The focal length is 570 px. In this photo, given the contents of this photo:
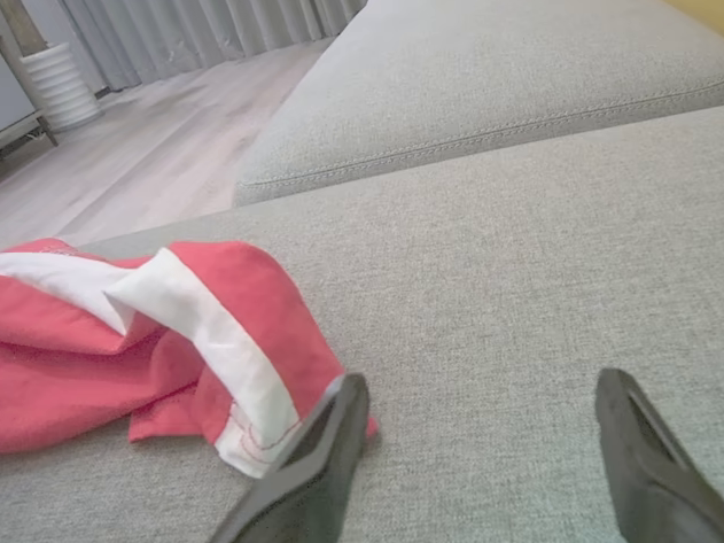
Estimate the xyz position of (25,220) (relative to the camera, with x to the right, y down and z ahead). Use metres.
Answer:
(-1.049, -0.148, 2.041)

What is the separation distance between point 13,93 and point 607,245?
122.87 inches

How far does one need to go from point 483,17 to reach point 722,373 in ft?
2.373

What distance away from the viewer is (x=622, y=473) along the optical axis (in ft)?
0.255

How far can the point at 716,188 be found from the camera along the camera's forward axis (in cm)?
23.8

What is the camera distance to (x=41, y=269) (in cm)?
25.2

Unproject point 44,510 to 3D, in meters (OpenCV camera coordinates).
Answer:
(-0.103, 0.079, 0.197)

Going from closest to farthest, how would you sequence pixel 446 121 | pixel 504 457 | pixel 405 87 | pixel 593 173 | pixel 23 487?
pixel 504 457 < pixel 23 487 < pixel 593 173 < pixel 446 121 < pixel 405 87

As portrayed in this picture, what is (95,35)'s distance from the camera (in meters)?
3.813

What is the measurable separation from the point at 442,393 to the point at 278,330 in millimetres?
55

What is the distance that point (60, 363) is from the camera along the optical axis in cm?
23.3

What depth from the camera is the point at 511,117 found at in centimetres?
52.6

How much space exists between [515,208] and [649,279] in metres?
0.090

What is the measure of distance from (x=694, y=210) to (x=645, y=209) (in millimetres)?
21

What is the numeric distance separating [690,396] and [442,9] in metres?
0.894

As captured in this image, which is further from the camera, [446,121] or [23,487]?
[446,121]

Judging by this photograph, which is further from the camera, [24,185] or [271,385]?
[24,185]

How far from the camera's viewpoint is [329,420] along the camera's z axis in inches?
3.73

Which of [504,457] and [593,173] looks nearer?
[504,457]

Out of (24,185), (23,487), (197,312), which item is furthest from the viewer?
(24,185)

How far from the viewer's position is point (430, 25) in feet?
2.715

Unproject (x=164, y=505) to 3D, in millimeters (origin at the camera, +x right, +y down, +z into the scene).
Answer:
(-60, 72, 180)

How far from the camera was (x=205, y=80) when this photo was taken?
132.73 inches
